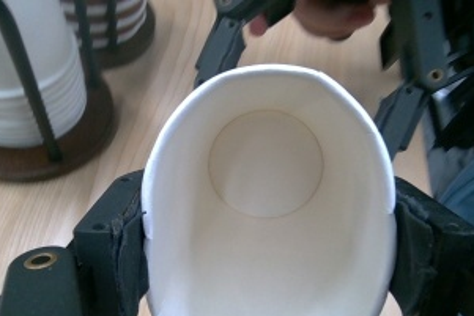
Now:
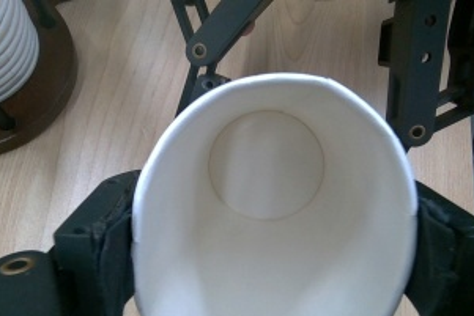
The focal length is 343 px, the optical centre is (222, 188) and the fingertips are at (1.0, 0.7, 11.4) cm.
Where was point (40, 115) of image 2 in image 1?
[81, 153]
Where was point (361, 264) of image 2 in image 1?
[349, 262]
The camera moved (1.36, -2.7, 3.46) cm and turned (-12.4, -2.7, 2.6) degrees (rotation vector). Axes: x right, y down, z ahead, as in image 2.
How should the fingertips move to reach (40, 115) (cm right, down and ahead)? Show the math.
Match in image 1: (81, 153)
Lens distortion: small
With the camera's turn undone = (81, 153) rotated by (12.4, 2.7, -2.6) degrees = (91, 83)
Shift in x = 91 - 40 = 51 px
Pixels from centre = 91 - 222 = -131 px
Depth = (focal length · move right - pixels from centre · move ahead) / shift = (343 · 1.36 - (-131) · 3.46) / 51 = (466.48 - (-453.26)) / 51 = 919.74 / 51 = 18.0 cm
Right of the camera = (x - centre x) · depth / focal length = (40 - 222) · 18.0 / 343 = -9.6 cm
Down from the camera = (y - centre y) · depth / focal length = (115 - 188) · 18.0 / 343 = -3.8 cm
From the fingertips = (right, down, depth) - fingertips = (-9.6, -3.8, 18.0) - (1.0, 0.7, 11.4) = (-10.6, -4.5, 6.6) cm
Is that point where the fingertips would close? no
